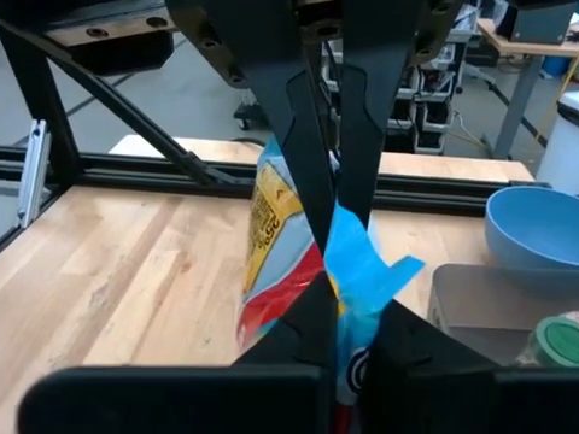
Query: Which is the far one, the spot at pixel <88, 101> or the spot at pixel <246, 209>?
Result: the spot at pixel <88, 101>
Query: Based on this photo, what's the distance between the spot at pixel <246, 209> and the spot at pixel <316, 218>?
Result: 47.3 cm
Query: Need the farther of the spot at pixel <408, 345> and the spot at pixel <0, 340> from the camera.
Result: the spot at pixel <0, 340>
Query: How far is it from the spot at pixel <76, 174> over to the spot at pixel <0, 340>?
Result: 29.5 cm
